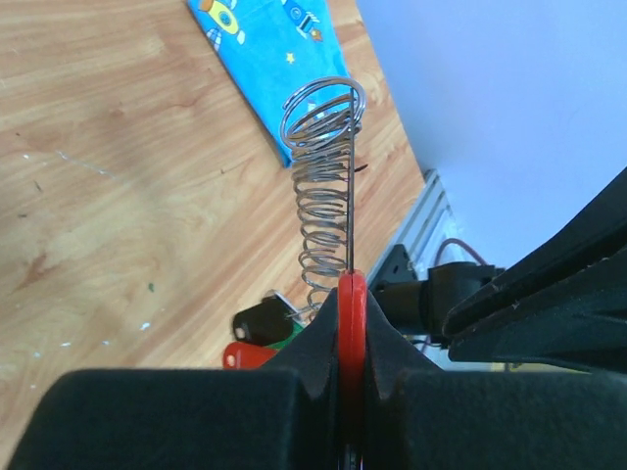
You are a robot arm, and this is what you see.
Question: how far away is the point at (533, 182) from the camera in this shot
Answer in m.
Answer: About 0.638 metres.

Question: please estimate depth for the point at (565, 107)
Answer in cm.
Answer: About 56.1 centimetres.

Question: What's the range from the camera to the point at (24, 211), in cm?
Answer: About 24.4 centimetres.

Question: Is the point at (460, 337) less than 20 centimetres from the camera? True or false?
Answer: True.

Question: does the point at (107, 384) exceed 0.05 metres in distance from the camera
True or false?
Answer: False.

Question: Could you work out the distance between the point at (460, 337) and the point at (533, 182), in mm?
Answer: About 613 millimetres.

